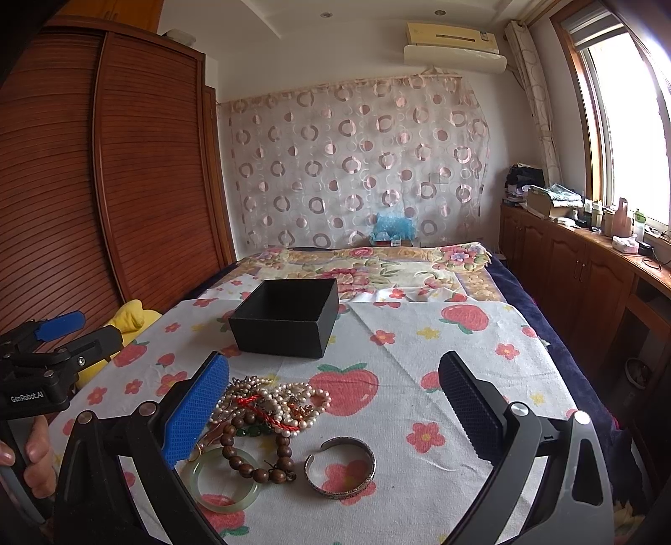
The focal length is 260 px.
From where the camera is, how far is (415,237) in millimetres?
2076

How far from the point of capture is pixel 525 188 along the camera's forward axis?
1.513 metres

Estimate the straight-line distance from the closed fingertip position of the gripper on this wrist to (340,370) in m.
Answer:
0.182

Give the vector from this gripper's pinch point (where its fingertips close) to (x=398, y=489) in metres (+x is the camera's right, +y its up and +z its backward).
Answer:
(0.051, -0.129, -0.024)

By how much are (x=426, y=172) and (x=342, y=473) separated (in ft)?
7.048

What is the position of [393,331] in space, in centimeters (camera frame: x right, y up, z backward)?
(8.4, -7.0, -35.9)

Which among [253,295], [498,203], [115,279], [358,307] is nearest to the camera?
[253,295]

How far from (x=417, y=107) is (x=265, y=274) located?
174.9cm

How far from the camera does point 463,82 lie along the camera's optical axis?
1.464m

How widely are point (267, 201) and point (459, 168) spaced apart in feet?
5.555

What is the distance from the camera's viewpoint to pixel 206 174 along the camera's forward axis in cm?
123.2

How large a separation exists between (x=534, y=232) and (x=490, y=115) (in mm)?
1088

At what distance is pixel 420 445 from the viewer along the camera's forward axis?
189mm

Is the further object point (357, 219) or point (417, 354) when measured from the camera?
point (357, 219)

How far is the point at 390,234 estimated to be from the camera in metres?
2.063

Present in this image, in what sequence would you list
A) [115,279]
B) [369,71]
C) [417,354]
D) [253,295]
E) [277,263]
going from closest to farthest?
[417,354] → [253,295] → [115,279] → [277,263] → [369,71]

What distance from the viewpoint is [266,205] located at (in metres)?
2.231

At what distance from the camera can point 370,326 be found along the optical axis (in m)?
0.377

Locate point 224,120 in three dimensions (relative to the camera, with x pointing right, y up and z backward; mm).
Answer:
(-1041, 1533, -1938)

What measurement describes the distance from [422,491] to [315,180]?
2197 mm

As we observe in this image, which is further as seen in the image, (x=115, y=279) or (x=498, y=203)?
(x=498, y=203)

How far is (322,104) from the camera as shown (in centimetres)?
178.4

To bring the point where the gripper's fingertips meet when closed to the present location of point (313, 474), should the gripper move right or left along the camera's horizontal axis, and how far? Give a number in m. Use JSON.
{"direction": "left", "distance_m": 0.019}

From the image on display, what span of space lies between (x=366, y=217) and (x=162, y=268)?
1.646 metres

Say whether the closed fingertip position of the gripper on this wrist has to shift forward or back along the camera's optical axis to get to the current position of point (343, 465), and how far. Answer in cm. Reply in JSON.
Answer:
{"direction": "forward", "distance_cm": 5.2}

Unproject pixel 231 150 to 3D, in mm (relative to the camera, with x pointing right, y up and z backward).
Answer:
(-963, 1236, -2051)

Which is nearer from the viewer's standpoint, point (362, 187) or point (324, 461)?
point (324, 461)
